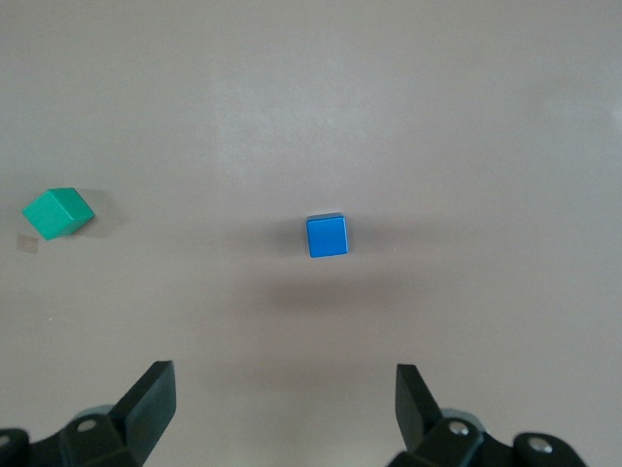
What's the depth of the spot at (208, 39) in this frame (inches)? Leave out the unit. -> 19.2
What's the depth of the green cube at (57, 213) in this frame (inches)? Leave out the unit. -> 18.7
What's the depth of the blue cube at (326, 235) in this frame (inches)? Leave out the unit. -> 19.1
